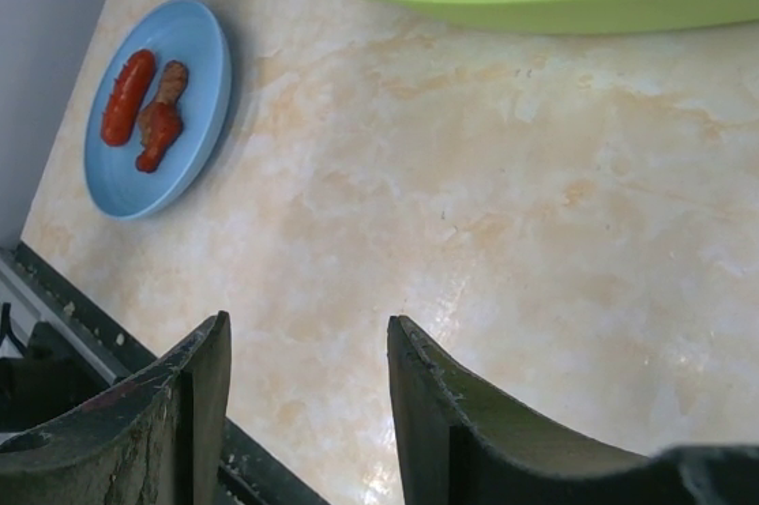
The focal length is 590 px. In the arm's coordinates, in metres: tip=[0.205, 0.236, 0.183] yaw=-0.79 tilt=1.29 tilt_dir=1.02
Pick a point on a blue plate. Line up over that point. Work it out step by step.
Blue plate: pixel (177, 31)
Going straight down, the gripper lands at: (547, 383)
Gap right in the picture ≈ -0.278 m
Gap up in the picture ≈ 0.322 m
Picture right, in the arm's axes = (cos(yaw), sin(yaw)) = (cos(-0.79), sin(-0.79)) = (0.704, -0.710)
Picture up, in the arm's axes = (-sin(yaw), cos(yaw)) = (0.710, 0.704)
Move = gap right · picture right + gap up · picture up = -0.278 · (0.704, -0.710) + 0.322 · (0.710, 0.704) = (0.033, 0.424) m
Target = tip + move = (0.205, 0.236) + (0.033, 0.424) = (0.238, 0.660) m
Distance to move = √(0.033² + 0.424²) = 0.425 m
Lined up before moving (within 0.02 m)? 0.425 ≥ 0.02, so no
